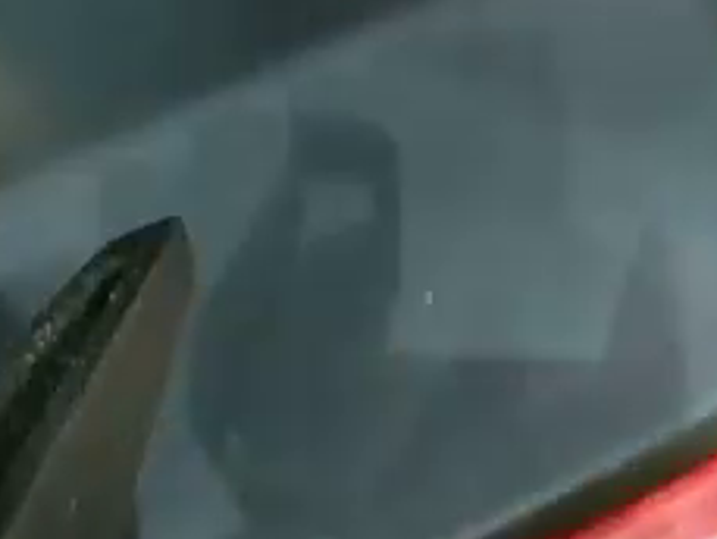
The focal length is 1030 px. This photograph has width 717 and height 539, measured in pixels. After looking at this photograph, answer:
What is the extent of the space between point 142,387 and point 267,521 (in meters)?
0.115

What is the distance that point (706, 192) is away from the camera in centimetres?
23.7

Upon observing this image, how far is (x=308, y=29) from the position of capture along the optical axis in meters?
0.255

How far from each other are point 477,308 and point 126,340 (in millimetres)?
130

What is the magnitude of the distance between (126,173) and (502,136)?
0.088 metres

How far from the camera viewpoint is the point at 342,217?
24.2cm

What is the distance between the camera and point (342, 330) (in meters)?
0.235

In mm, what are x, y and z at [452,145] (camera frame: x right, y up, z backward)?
(23, 29, -245)

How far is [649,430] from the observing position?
0.223 meters

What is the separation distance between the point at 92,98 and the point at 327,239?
0.066 meters

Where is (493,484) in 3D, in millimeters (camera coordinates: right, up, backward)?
(30, -47, -223)

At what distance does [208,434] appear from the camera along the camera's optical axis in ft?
0.760

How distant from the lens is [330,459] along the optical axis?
0.228m

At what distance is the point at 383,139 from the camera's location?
0.246 meters

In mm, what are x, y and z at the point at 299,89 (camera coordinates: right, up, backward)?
(-13, 43, -251)

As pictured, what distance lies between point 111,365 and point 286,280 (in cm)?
13.0

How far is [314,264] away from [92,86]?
0.227 feet

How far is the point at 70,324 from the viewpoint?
0.365 feet
